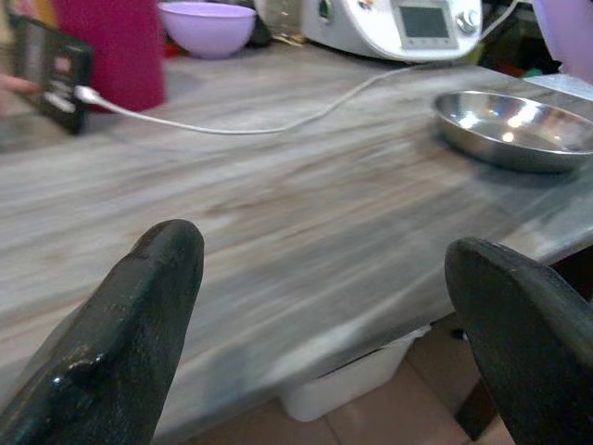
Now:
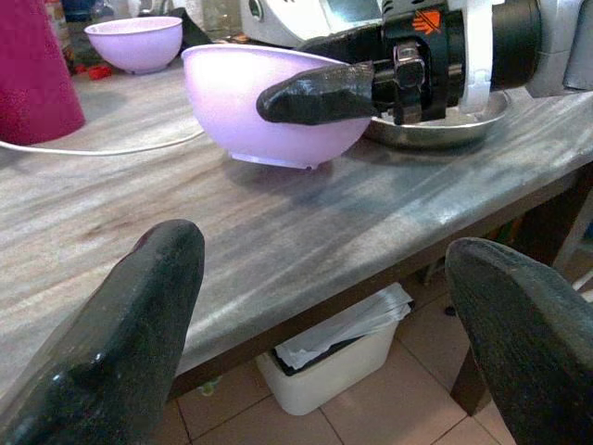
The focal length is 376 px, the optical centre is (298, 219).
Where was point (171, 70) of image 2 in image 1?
[237, 60]
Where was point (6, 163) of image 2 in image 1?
[98, 129]
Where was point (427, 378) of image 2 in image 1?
[431, 398]
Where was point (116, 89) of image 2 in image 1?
[186, 70]
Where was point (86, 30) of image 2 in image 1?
[160, 7]
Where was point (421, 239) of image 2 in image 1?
[548, 258]
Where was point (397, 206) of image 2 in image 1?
[519, 222]
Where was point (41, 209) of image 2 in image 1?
[150, 179]
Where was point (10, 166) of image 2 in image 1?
[102, 132]
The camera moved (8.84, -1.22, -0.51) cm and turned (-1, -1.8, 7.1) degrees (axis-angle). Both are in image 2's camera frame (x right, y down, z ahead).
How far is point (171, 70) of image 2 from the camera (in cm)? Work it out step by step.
Match in image 1: (237, 60)
Lens distortion: small
Without the rotation = (237, 60) rotated by (1, 1.8, -7.1) degrees = (229, 61)
Parallax in x = 229 - 171 = 58 px
Pixels from centre = 229 - 298 = -69 px
Depth = (focal length × move right - pixels from centre × move ahead) / parallax = (376 × 8.84 - (-69) × (-0.51)) / 58 = (3323.84 - 35.19) / 58 = 3288.65 / 58 = 56.7 cm
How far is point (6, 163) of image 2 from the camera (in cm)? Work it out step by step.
Match in image 1: (98, 129)
Lens distortion: small
Without the rotation = (98, 129) rotated by (1, 1.8, -7.1) degrees = (102, 148)
Parallax in x = 102 - 6 = 96 px
Pixels from centre = 102 - 298 = -196 px
Depth = (focal length × move right - pixels from centre × move ahead) / parallax = (376 × 8.84 - (-196) × (-0.51)) / 96 = (3323.84 - 99.96) / 96 = 3223.88 / 96 = 33.6 cm
